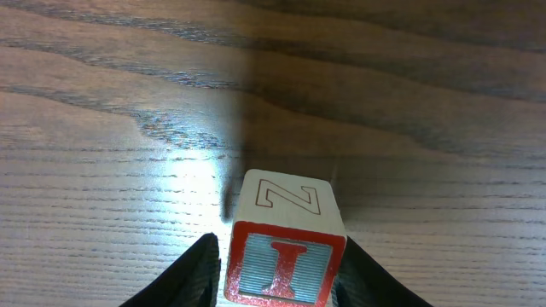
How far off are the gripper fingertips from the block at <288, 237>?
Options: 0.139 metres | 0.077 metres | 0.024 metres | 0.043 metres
0.024 metres

